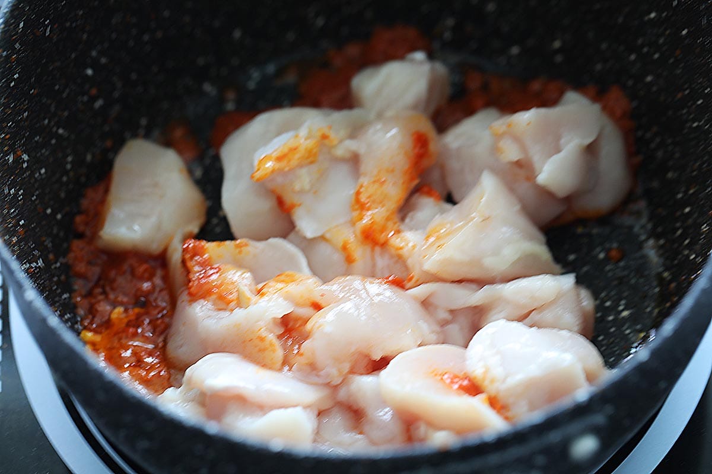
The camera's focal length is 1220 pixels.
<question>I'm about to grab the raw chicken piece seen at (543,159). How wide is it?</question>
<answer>55 mm</answer>
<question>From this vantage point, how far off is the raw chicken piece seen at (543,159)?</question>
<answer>349 mm</answer>
